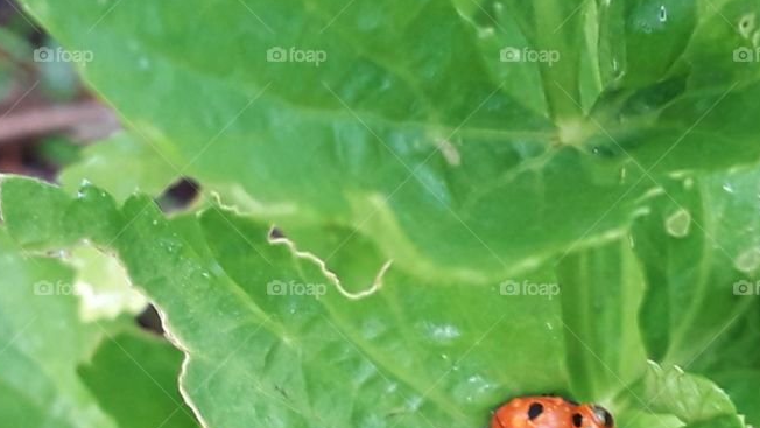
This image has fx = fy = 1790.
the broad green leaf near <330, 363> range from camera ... 0.105 meters
